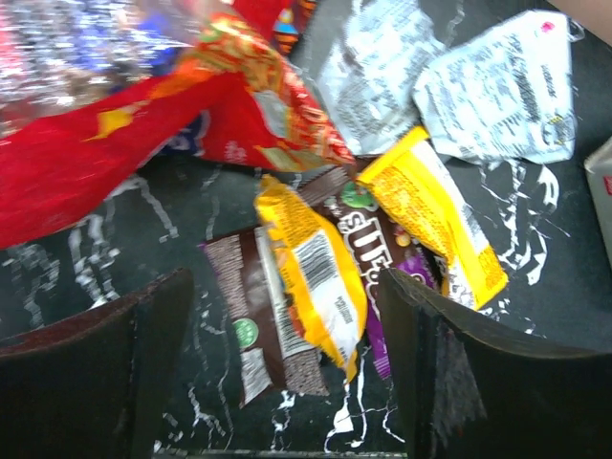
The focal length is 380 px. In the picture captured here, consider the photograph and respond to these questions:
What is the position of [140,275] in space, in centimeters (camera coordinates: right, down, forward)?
(-11.2, 2.9, 25.1)

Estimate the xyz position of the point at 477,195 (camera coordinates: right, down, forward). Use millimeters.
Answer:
(112, -25, 245)

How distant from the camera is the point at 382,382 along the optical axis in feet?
0.859

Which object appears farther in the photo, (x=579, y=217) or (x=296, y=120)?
(x=579, y=217)

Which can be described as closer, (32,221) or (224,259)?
(32,221)

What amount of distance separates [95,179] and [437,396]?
0.145 meters

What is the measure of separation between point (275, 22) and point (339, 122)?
0.066 meters

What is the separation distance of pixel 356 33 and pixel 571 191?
0.173m

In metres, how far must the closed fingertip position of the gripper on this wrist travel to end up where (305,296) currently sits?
0.057

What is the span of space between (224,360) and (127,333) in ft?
0.598

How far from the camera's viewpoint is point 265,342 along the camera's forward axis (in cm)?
21.9

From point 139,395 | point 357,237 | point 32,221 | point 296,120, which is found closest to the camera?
point 139,395

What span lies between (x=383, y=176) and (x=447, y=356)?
0.449ft

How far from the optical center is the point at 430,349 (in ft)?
0.306

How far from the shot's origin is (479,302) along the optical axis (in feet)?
0.771

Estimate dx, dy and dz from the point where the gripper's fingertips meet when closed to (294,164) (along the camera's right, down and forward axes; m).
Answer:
(0.003, -0.046, 0.010)

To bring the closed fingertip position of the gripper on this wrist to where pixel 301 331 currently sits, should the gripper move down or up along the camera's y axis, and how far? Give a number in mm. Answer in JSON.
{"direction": "down", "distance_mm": 38}

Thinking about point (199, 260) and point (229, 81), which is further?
point (199, 260)

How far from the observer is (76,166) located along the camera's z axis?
142 millimetres

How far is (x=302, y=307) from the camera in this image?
0.203m

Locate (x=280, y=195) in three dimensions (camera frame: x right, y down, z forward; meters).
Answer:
(-0.013, -0.019, 0.189)

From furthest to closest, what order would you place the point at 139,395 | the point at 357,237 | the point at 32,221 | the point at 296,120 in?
the point at 357,237 > the point at 32,221 > the point at 296,120 > the point at 139,395

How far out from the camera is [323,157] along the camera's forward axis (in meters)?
0.135

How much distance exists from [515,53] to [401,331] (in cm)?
19.6

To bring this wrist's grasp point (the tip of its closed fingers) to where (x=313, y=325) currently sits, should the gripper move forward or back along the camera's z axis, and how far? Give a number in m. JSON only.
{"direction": "forward", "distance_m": 0.054}

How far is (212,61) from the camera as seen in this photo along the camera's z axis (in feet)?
0.400

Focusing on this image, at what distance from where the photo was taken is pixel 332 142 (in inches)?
5.01
